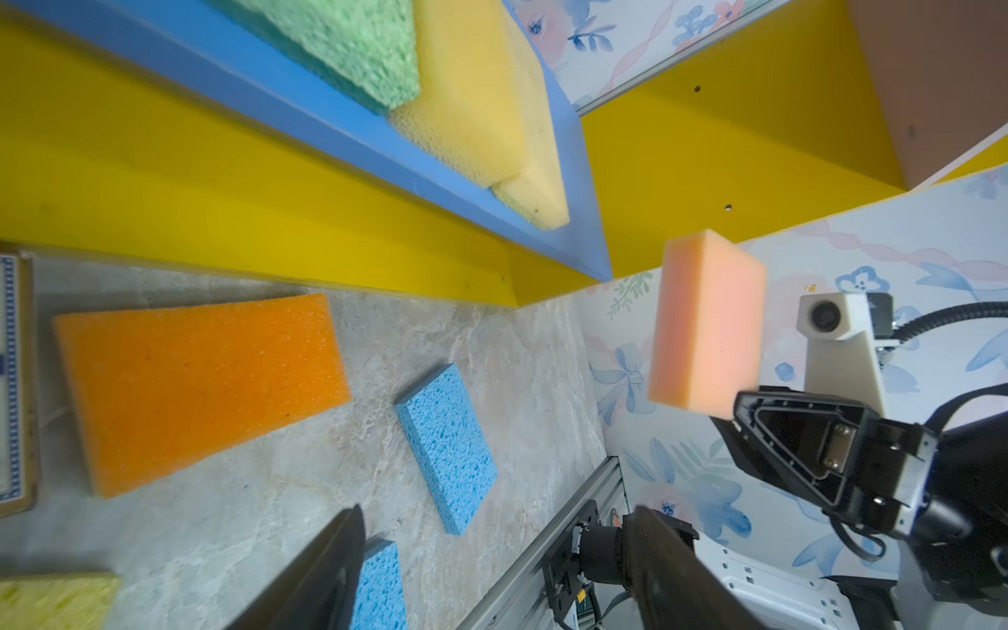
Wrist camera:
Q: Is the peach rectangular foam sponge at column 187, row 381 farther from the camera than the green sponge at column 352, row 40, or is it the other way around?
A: the peach rectangular foam sponge
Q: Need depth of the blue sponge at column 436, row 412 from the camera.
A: 306 mm
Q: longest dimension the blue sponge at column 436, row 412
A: 124 mm
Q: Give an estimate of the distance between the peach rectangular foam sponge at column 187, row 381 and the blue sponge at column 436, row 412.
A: 175 mm
